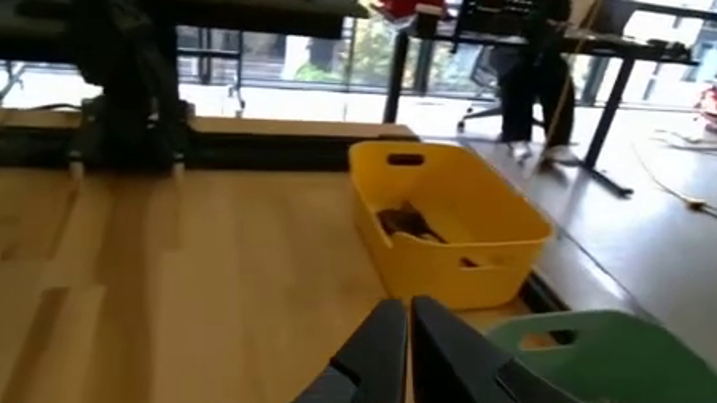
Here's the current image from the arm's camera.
* **lens-to-pixel column 478, row 102 distance (m):** 3.74
* **camera-to-pixel column 91, row 43 distance (m):** 0.52
* **Distance (pixel column 395, row 282, pixel column 681, row 305) (m):** 2.06
* **closer to viewer pixel column 45, row 327 vs pixel column 273, row 112:** pixel column 45, row 327
